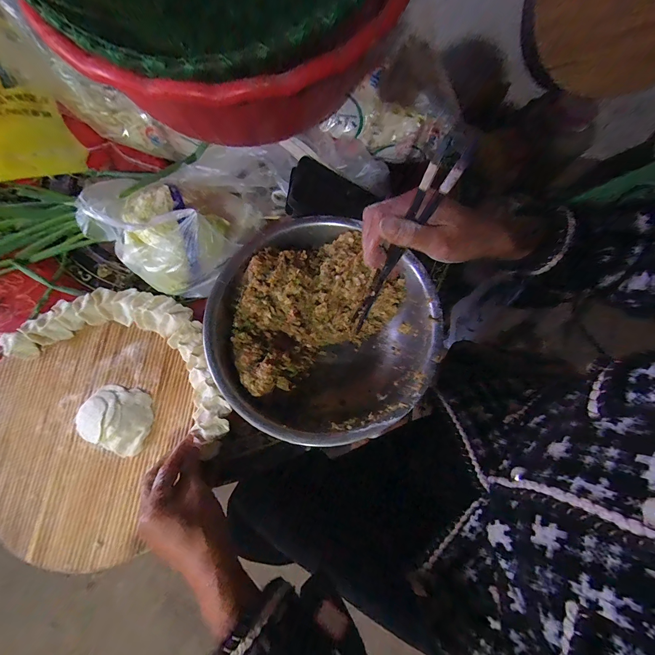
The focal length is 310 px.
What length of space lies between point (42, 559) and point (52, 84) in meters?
0.57

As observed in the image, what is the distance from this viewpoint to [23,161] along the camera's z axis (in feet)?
1.39

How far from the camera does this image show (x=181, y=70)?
0.763ft

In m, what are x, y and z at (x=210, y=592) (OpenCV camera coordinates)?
(-0.102, 0.230, 0.270)

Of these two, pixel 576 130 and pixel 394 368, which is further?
pixel 576 130

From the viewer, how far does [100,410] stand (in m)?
0.39

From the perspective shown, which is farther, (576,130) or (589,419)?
(576,130)

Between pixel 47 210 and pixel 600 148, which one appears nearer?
pixel 47 210

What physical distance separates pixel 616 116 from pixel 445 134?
716 millimetres

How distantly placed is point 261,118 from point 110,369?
1.209 ft

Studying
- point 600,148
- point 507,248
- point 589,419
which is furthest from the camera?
point 600,148

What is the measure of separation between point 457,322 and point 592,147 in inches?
26.13

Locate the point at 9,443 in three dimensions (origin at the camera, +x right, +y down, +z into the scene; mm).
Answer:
(-406, 149, 398)

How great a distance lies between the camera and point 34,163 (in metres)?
0.43

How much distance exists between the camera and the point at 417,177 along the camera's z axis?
493 millimetres

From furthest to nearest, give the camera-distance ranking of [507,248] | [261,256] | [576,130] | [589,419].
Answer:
[576,130]
[261,256]
[507,248]
[589,419]

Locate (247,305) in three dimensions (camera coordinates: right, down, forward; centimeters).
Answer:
(-9.8, -2.7, 38.2)

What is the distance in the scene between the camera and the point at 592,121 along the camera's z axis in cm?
80.4

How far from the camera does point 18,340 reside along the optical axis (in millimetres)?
415

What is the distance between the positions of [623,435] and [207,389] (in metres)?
0.39

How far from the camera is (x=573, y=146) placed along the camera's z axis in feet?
2.99

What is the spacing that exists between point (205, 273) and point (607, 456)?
43.6 cm

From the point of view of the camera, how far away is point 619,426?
0.21 m
